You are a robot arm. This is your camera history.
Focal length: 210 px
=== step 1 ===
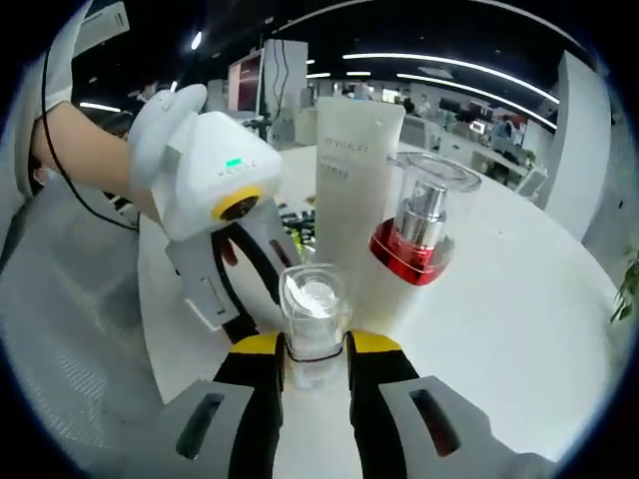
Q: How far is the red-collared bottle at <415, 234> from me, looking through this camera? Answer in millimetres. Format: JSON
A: {"result_mm": 84}
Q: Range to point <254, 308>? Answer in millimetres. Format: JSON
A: {"result_mm": 208}
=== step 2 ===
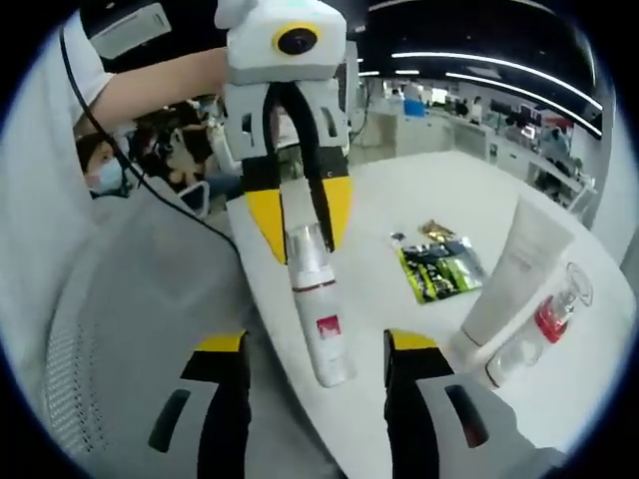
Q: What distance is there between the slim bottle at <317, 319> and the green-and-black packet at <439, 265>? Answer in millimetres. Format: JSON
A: {"result_mm": 262}
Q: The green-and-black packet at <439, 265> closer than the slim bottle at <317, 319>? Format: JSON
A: {"result": false}
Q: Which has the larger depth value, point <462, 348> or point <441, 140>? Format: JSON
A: {"result": "point <441, 140>"}
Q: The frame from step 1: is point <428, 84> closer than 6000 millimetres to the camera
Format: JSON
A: {"result": true}
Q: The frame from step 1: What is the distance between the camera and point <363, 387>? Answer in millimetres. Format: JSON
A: {"result_mm": 60}
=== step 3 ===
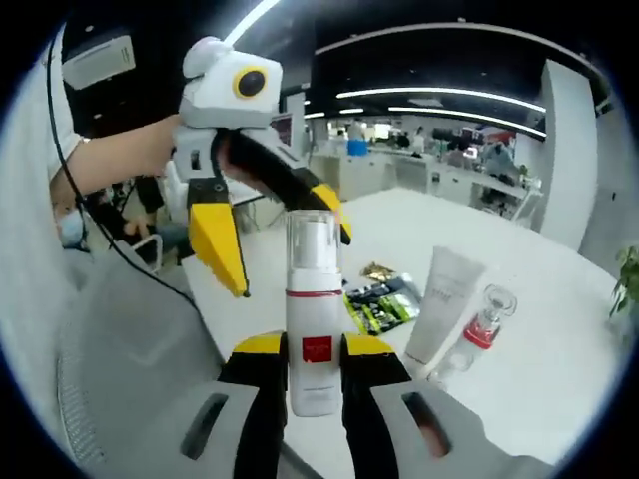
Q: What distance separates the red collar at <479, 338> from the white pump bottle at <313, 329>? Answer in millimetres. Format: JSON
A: {"result_mm": 169}
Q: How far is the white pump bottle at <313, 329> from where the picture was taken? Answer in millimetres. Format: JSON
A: {"result_mm": 97}
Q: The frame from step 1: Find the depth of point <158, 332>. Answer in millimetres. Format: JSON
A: {"result_mm": 168}
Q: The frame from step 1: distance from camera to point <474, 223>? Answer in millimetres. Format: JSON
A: {"result_mm": 358}
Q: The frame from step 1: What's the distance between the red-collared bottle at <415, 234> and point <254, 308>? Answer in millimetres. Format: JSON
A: {"result_mm": 179}
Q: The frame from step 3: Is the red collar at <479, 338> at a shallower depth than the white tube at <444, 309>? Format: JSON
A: {"result": true}
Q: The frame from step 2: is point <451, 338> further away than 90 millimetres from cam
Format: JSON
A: {"result": true}
